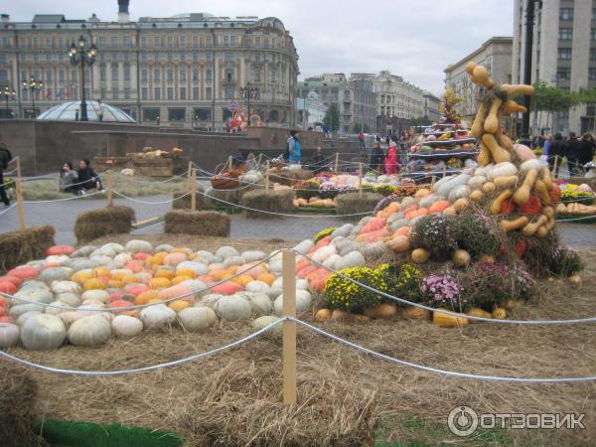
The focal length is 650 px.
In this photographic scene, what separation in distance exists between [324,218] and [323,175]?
5.26m

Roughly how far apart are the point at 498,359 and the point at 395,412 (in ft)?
4.29

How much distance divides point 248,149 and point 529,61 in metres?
15.0

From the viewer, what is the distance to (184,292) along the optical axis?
6660 millimetres

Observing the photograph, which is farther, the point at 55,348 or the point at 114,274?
the point at 114,274

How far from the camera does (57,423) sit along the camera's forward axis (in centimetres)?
410

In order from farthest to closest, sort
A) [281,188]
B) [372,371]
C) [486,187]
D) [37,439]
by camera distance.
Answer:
[281,188]
[486,187]
[372,371]
[37,439]

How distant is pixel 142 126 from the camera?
36656mm

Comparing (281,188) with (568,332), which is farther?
(281,188)

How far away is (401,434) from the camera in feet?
13.0

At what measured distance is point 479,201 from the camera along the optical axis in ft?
23.5

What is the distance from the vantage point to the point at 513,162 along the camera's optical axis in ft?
25.2

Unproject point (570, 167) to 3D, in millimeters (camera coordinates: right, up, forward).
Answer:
(9761, 2009, 23391)

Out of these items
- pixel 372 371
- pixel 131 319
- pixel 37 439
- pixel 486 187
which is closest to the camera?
pixel 37 439

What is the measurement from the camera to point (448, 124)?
720 inches

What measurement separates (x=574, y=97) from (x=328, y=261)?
64713 millimetres

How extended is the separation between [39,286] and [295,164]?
53.5ft

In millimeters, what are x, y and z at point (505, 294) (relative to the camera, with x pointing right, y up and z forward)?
(1979, -679, 6242)

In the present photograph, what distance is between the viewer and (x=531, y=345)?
551 cm

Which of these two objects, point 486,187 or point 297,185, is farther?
point 297,185

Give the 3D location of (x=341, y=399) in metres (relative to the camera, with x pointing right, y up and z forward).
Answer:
(0.22, -0.92, 3.39)

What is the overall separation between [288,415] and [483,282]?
11.4ft

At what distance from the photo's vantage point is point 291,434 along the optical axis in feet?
10.4
